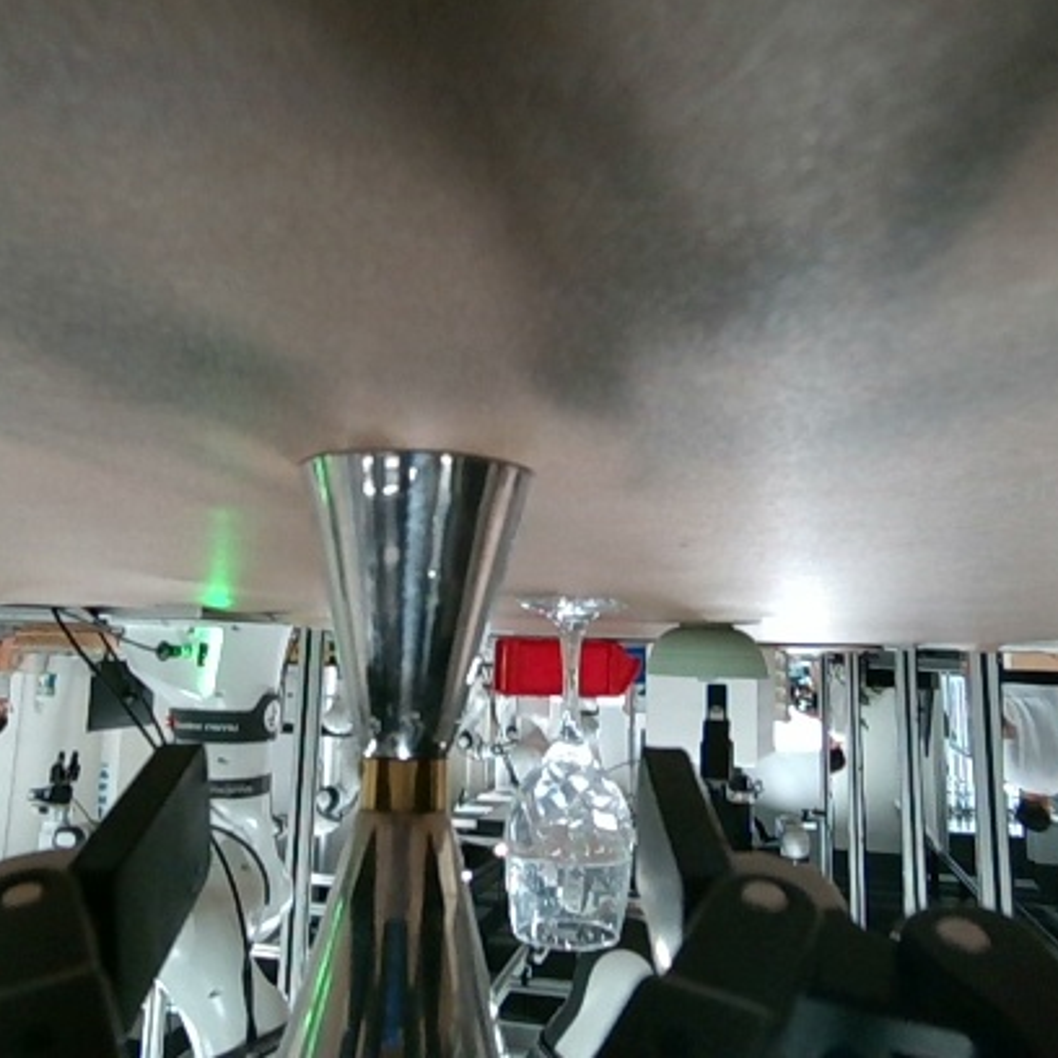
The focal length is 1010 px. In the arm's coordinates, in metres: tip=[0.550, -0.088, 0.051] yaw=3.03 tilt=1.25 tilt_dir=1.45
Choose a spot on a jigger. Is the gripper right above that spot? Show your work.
Jigger: at (403, 696)
Where the gripper would land: (420, 802)
Gap right in the picture ≈ -0.003 m
Gap up in the picture ≈ 0.003 m
Picture right, in the arm's axes = (cos(yaw), sin(yaw)) = (cos(3.03), sin(3.03)) = (-0.994, 0.111)
Picture up, in the arm's axes = (-sin(yaw), cos(yaw)) = (-0.111, -0.994)
Move = gap right * picture right + gap up * picture up = -0.003 * (-0.994, 0.111) + 0.003 * (-0.111, -0.994) = (0.003, -0.003) m
New position = tip + move = (0.550, -0.088) + (0.003, -0.003) = (0.553, -0.091) m
Distance to move = sqrt(0.003^2 + (-0.003)^2) = 0.004 m
Lined up (within 0.02 m)? 0.004 < 0.02, so yes
